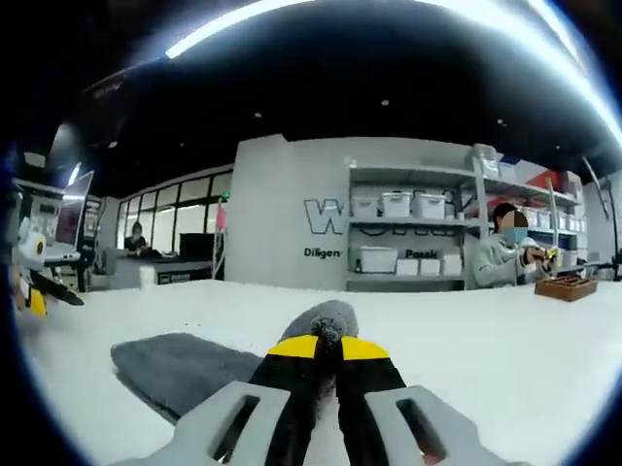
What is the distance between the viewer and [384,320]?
0.490 meters

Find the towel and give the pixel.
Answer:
[180, 371]

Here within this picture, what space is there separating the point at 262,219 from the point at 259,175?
2.153 feet

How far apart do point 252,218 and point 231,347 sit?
8.499ft

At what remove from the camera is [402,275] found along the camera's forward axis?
6.503 ft

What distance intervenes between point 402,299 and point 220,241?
8.314 ft

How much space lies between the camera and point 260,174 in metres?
2.731

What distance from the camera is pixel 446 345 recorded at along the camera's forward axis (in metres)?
0.301

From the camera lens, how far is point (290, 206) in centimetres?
273.2

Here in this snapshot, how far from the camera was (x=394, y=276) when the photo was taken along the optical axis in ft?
6.417

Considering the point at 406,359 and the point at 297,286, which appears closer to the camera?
the point at 406,359

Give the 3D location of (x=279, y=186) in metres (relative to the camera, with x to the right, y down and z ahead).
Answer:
(-0.588, -0.766, 2.718)

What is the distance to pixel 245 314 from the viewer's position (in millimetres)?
507

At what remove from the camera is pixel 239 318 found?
1.507ft

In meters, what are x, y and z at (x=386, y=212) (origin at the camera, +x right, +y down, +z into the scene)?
(0.618, -0.296, 1.917)

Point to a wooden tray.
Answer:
[566,286]

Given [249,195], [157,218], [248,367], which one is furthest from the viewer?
[157,218]

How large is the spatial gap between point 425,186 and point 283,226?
1.978 meters

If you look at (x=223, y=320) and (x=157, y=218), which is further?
(x=157, y=218)
